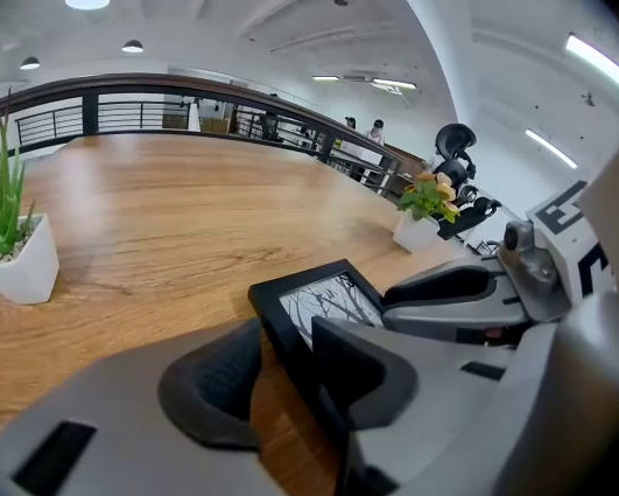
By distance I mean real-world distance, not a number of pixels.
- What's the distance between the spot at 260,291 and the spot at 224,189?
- 19.5cm
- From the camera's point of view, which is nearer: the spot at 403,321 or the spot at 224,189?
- The spot at 403,321
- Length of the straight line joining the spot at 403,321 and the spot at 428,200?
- 22.3cm
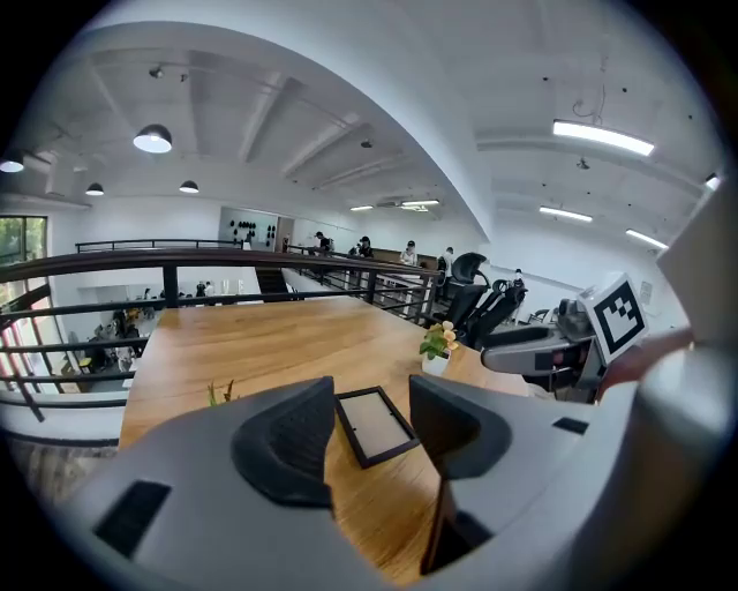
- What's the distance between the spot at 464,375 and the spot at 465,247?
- 524.5cm
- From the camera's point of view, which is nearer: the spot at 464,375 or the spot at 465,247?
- The spot at 464,375
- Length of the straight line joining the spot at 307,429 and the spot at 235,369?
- 38.6cm
